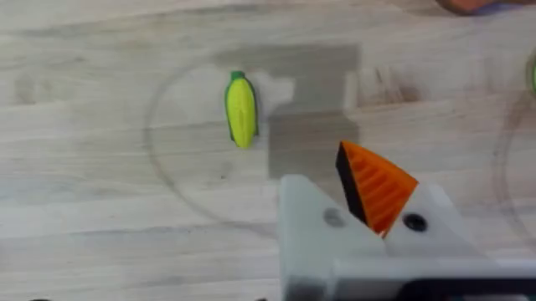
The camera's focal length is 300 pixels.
What's the physical length of the yellow vegetable?
[A] 9 centimeters [B] 36 centimeters [C] 18 centimeters
A
Measure the width of the yellow vegetable from the image.
[A] 4 centimeters [B] 2 centimeters
A
